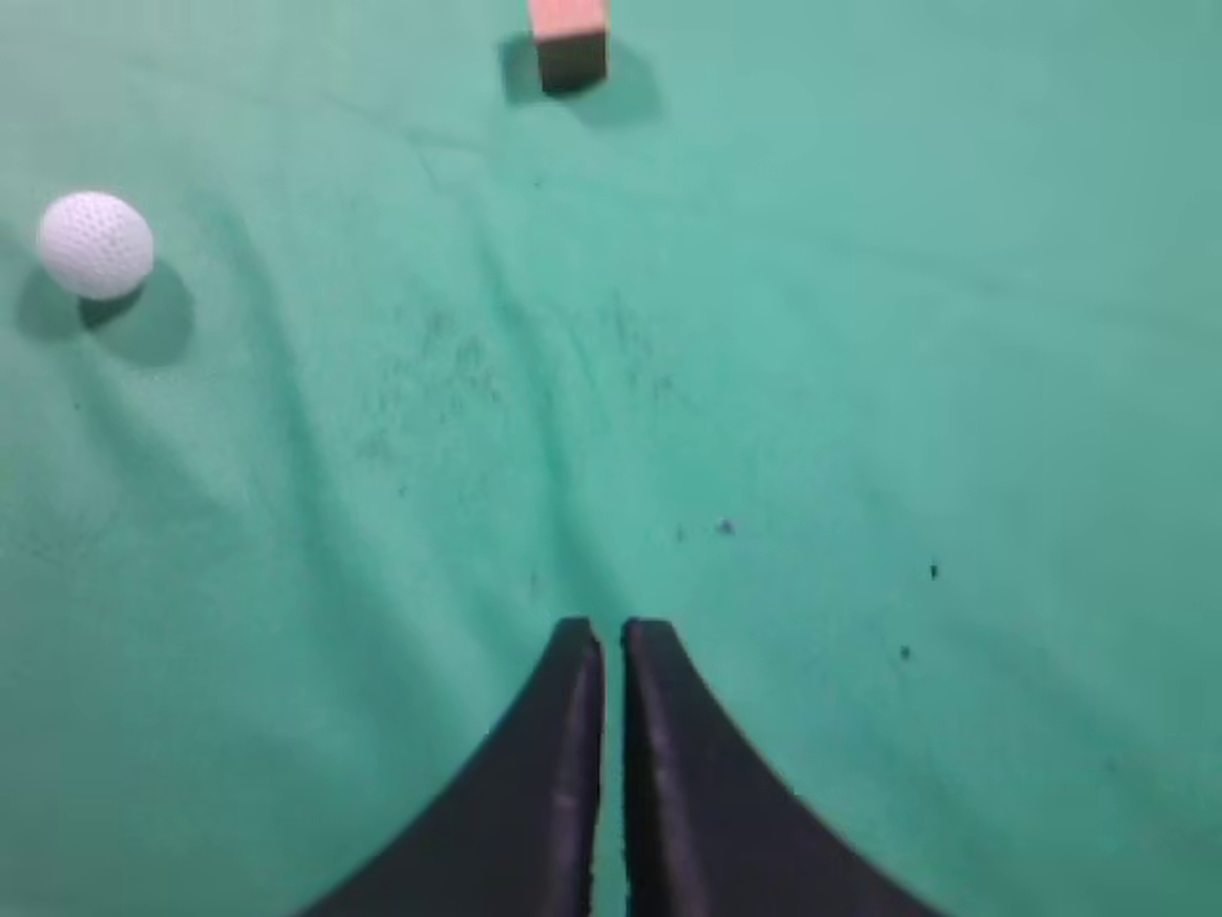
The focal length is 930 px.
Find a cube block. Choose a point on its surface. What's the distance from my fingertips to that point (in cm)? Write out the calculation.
Where the fingertips would meet: at (606, 620), depth ≈ 12.1 cm
Cube block: at (568, 42), depth ≈ 39.6 cm
Forward = object depth - fingertip depth = 39.6 - 12.1 = 27.5 cm
Right of the fingertips ≈ -1.9 cm
Down from the fingertips ≈ -18.6 cm
Total distance = √(forward² + right² + down²) = √(27.5² + (-1.9)² + (-18.6)²) = 33.3 cm
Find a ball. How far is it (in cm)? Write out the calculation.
Pixel: (94, 243)
Edge pixels: (95, 191), (95, 300)
Span in the image = 300 - 191 = 109 px
Actual span ≈ 4.2 cm
Depth = focal length × actual span / span in the image = 930 × 4.2 / 109 = 35.8 cm
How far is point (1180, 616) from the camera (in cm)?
34.0
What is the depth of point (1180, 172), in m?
0.40
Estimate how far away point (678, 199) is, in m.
0.40
